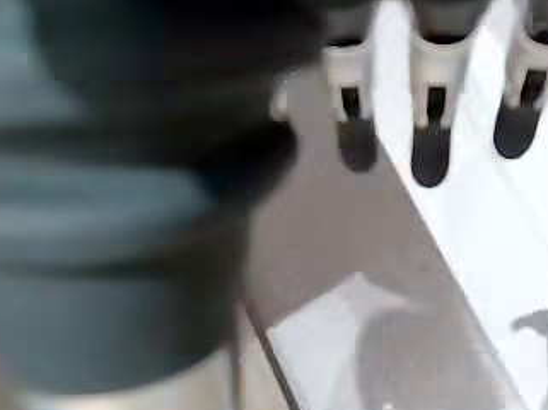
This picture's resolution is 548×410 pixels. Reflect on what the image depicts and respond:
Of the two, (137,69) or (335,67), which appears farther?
(335,67)

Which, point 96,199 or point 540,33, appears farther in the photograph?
point 540,33

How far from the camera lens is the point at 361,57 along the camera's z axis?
5.90 inches

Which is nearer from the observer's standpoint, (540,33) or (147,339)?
(147,339)

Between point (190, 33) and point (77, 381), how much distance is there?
4.1cm

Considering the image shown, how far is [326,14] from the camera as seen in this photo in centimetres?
7.5

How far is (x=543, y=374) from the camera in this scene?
2.030 feet

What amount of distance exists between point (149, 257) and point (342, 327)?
0.756 m

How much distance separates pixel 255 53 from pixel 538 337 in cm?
68.7

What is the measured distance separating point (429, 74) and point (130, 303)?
0.117 metres

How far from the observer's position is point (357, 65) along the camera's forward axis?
6.03 inches

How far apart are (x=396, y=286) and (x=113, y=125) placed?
721 mm

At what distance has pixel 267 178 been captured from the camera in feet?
0.211

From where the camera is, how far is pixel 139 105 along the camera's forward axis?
0.179 feet

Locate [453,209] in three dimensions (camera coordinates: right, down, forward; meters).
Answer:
(0.242, 0.004, 0.712)

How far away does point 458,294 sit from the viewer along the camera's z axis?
2.264 feet

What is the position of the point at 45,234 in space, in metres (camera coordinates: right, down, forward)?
(-0.022, 0.003, 0.057)

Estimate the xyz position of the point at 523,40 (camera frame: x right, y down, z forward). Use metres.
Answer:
(0.061, -0.040, 0.133)

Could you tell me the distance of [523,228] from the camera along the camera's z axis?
659 millimetres

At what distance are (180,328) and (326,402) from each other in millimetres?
787

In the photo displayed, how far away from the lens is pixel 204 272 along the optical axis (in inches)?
2.55
